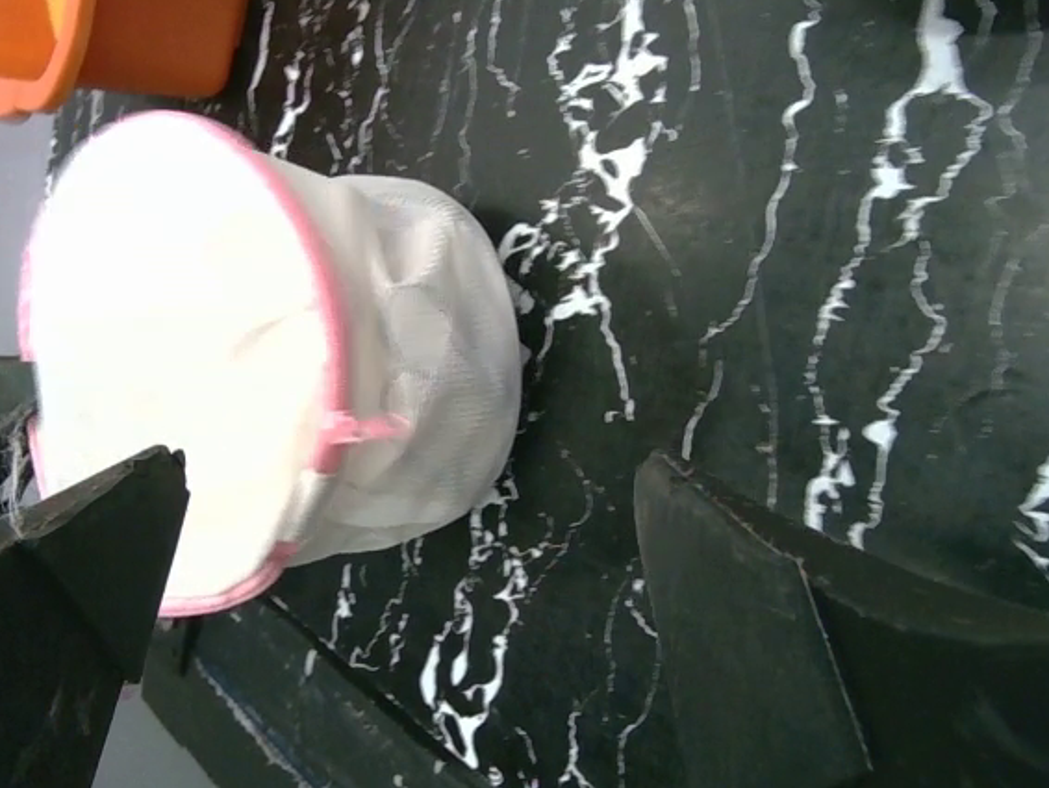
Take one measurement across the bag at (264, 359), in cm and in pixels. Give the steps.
Physical size ≈ 13.7 cm
Opposite edges: (188, 616), (320, 175)
Size in pixels = √((320 − 188)² + (616 − 175)²) = 460 px
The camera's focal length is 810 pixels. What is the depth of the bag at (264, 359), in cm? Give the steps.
Distance = focal length × physical size ÷ size in pixels = 810 × 13.7 ÷ 460 = 24.1 cm
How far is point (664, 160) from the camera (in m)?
0.269
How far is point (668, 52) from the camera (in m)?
0.270
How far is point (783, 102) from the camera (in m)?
0.241
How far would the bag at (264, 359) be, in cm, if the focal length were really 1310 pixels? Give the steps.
Distance = focal length × physical size ÷ size in pixels = 1310 × 13.7 ÷ 460 = 39.0 cm
